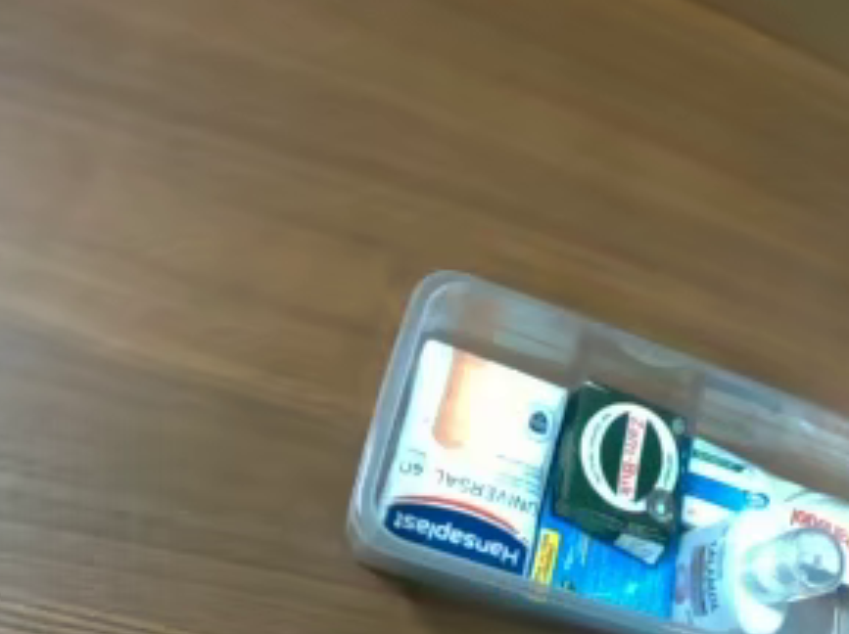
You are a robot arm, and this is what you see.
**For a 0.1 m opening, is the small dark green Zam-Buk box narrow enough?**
Yep

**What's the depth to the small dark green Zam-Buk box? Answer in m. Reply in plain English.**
Relative to the camera, the small dark green Zam-Buk box sits at a depth of 0.481 m.

